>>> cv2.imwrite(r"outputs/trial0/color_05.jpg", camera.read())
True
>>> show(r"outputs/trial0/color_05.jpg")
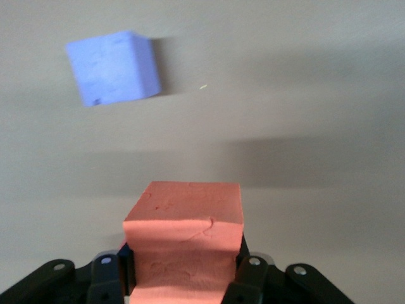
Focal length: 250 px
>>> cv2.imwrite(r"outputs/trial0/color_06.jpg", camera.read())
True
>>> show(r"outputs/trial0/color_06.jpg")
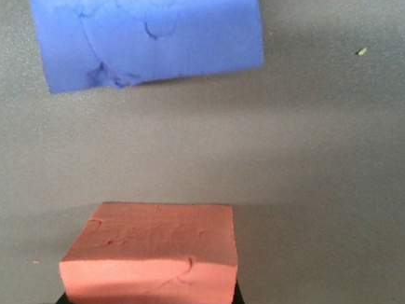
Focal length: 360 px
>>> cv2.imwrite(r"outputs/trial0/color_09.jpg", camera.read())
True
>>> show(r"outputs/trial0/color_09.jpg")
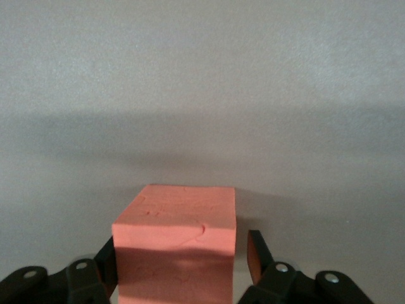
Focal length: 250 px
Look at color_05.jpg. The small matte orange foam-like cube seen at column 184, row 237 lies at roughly 126 mm from the camera.
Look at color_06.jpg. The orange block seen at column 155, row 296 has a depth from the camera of 126 mm.
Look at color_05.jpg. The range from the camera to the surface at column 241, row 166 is 304 mm.
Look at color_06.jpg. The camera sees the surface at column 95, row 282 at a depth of 123 mm.
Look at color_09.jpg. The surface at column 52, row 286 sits 102 mm from the camera.
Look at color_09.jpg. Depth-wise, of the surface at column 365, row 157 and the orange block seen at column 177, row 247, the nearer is the orange block seen at column 177, row 247.
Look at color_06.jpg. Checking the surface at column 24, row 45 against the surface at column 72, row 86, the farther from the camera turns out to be the surface at column 24, row 45.
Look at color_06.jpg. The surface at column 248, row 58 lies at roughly 101 mm from the camera.
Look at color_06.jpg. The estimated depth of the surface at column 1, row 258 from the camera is 179 mm.
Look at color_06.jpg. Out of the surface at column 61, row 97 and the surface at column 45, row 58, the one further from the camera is the surface at column 61, row 97.
